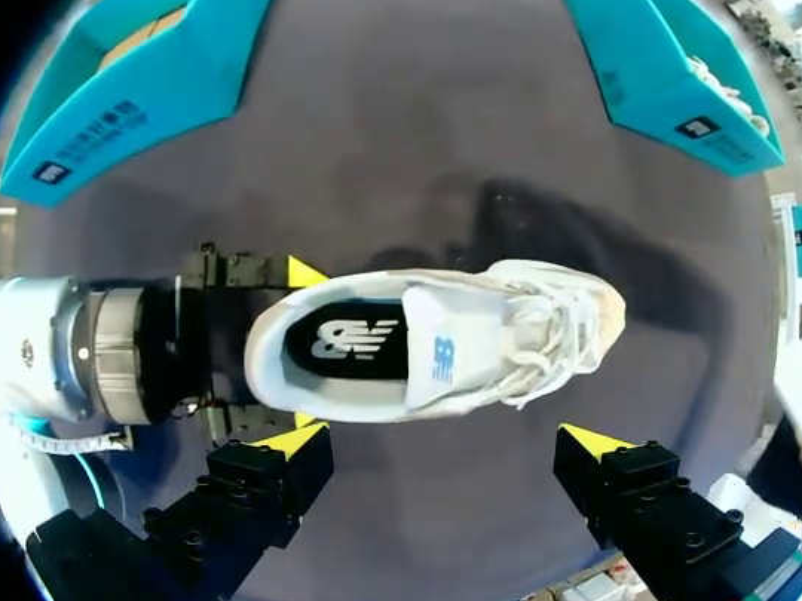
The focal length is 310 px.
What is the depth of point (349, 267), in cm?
24.1
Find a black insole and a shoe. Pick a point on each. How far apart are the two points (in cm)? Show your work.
Black insole: pixel (354, 337), depth ≈ 20.9 cm
Shoe: pixel (389, 345), depth ≈ 21.7 cm
Difference across the image ≈ 2.4 cm
Depth difference = 21.7 - 20.9 = 0.8 cm
Straight-line distance = √(difference across the image² + depth difference²) = √(2.4² + 0.8²) = 2.5 cm
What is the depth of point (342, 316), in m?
0.202
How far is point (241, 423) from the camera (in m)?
0.167
